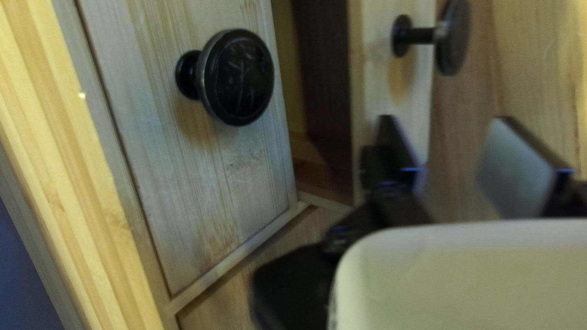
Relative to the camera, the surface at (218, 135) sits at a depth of 14.7 cm.
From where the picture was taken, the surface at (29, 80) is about 12.9 cm away.
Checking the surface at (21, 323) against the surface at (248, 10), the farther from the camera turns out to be the surface at (21, 323).
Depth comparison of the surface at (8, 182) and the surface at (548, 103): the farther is the surface at (8, 182).
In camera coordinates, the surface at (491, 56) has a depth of 18.7 cm.
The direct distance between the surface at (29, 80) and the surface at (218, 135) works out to 6.6 cm.
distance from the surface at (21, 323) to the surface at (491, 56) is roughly 58.9 cm
